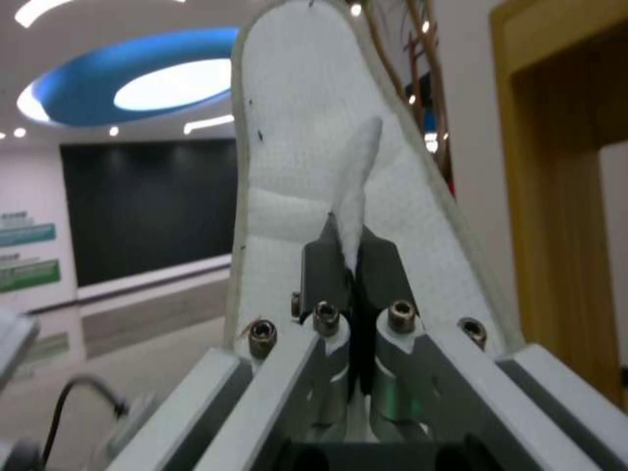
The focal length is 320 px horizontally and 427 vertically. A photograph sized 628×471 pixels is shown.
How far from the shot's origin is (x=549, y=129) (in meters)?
0.574

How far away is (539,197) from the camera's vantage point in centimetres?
55.3

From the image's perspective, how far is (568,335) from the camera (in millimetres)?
590

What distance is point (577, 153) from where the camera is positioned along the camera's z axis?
2.071 feet

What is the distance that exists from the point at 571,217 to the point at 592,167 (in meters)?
0.138

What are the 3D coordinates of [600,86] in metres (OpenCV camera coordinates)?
(0.566, -0.218, 0.633)

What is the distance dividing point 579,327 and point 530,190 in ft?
0.832

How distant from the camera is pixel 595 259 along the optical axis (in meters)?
0.667

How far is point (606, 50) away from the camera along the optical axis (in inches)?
22.56

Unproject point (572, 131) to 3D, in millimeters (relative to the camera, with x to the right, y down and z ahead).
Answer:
(502, -148, 619)

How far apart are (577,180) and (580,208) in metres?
0.043

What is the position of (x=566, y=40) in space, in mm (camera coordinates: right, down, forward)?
(392, -226, 498)

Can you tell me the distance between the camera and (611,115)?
2.192ft

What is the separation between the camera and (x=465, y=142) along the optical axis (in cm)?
129.0

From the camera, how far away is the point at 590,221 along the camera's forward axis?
66.0 cm
